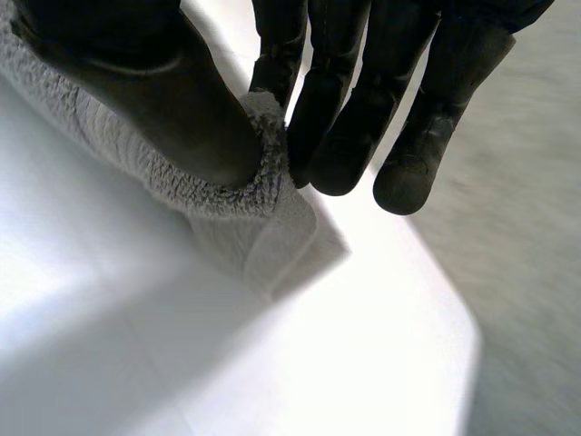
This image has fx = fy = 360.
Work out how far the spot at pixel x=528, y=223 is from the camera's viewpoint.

about 54.7 centimetres

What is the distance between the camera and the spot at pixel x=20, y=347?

about 18.5 centimetres

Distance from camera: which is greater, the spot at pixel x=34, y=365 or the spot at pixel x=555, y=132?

the spot at pixel x=555, y=132

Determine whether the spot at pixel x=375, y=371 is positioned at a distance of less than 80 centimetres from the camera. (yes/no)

yes

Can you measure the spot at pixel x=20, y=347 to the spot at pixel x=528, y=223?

about 63.0 centimetres

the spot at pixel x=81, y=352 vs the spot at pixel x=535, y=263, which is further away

the spot at pixel x=535, y=263

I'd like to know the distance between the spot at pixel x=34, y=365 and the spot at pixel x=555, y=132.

about 63.3 centimetres

